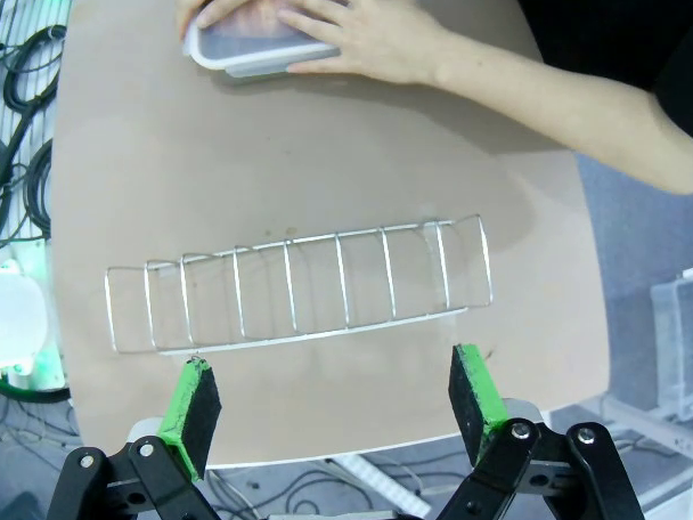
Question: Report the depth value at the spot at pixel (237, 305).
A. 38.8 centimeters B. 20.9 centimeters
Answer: A.

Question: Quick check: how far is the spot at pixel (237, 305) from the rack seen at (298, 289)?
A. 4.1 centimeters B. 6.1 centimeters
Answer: B.

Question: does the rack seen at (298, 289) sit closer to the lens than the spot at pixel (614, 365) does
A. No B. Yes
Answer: B.

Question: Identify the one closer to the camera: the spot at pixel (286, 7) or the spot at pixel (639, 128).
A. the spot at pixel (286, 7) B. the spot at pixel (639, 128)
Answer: B.

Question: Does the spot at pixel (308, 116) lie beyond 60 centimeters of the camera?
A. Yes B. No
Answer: B.

